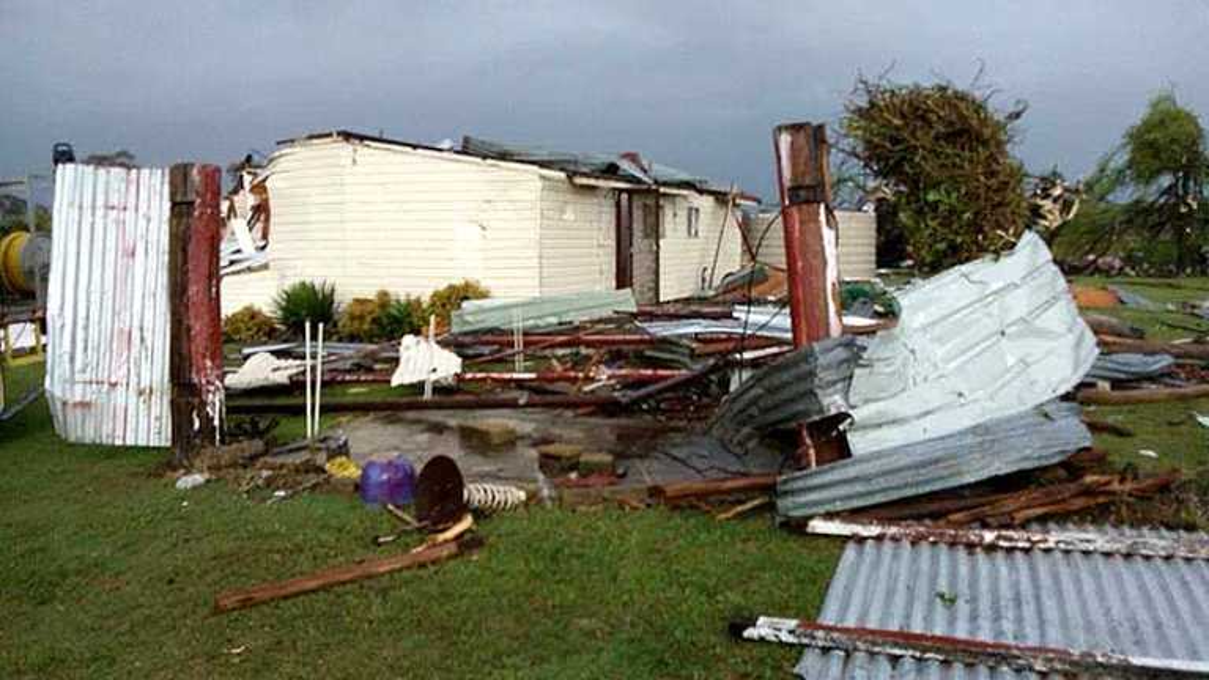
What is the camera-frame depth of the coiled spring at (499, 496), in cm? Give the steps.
Edges: (463, 496), (527, 496)
True size parallel to the image plane ≈ 37.5 cm
Size in pixels = 527 − 463 = 64 px
Focal length ≈ 910 px
Depth = focal length × true size ÷ size in pixels = 910 × 37.5 ÷ 64 = 533.2 cm
